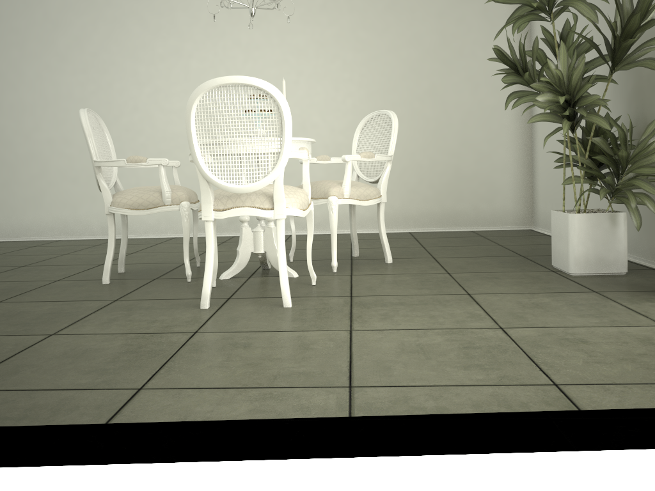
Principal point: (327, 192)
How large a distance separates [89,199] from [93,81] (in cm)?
123

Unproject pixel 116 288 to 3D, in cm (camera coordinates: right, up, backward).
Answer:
(-120, -55, -319)

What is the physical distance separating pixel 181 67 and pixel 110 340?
4.14 metres

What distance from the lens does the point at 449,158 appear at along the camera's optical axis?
225 inches

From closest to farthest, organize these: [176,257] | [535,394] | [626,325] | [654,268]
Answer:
[535,394]
[626,325]
[654,268]
[176,257]

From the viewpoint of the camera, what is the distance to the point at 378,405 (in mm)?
1498

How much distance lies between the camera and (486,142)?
5702 mm

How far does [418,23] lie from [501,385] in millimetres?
4680

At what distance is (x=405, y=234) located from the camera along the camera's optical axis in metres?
5.50

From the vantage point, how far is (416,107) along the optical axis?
5722 mm

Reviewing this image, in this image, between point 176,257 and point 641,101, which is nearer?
point 641,101

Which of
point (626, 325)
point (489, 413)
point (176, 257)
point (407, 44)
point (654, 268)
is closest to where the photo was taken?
point (489, 413)

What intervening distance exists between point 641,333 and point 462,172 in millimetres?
3729

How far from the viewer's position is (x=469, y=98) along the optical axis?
5.70 meters

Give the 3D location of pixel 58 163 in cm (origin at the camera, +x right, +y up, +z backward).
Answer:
(-281, 29, -590)

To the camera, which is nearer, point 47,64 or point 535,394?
point 535,394

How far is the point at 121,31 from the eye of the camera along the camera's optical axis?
19.1ft

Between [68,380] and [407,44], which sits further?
[407,44]

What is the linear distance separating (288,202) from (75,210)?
406 cm

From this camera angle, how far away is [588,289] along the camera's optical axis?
284cm

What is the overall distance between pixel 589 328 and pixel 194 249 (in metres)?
2.56

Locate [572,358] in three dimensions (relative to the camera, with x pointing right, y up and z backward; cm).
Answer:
(79, -54, -182)

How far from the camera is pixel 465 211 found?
18.8 feet
